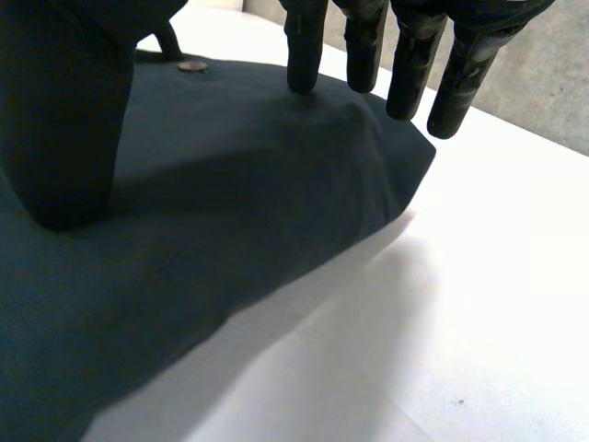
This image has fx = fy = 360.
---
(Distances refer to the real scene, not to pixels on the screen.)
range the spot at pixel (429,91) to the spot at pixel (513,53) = 12.7 cm.
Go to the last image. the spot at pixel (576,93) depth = 49.4 cm.
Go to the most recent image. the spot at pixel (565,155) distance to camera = 48.2 cm.
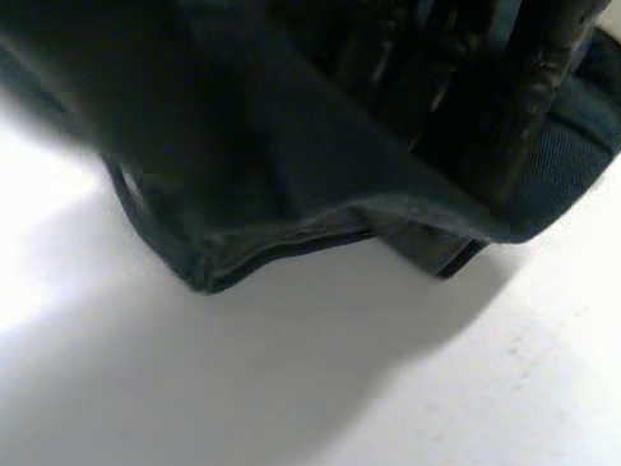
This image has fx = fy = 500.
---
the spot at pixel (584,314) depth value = 17.6 cm.
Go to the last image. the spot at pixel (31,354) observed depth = 10.8 cm.
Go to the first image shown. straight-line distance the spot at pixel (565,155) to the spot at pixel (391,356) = 48.2 cm.
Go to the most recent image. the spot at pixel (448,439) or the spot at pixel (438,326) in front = The spot at pixel (448,439).
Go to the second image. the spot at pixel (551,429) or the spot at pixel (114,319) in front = The spot at pixel (114,319).
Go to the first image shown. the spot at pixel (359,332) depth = 16.4 cm.
